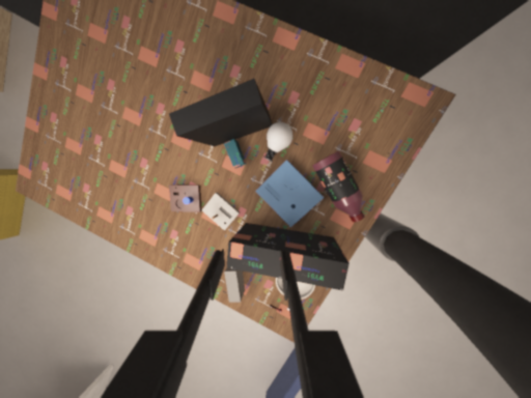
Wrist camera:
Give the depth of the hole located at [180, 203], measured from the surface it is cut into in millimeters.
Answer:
5
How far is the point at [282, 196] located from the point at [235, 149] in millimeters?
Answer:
160
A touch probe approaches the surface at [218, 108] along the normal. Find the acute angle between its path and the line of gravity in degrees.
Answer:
0
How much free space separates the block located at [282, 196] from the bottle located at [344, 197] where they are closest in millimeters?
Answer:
13
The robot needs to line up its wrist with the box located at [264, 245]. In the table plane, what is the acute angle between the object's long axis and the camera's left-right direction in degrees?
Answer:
7
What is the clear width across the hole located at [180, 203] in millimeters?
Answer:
27
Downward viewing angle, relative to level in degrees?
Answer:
77
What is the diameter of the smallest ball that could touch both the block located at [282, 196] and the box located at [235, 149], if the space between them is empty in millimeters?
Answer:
66
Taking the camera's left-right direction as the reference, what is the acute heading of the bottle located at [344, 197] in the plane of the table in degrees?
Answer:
60
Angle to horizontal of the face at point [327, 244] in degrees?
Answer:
90
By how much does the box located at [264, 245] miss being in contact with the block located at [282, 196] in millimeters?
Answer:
14
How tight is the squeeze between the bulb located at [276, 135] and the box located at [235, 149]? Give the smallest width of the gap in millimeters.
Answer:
51
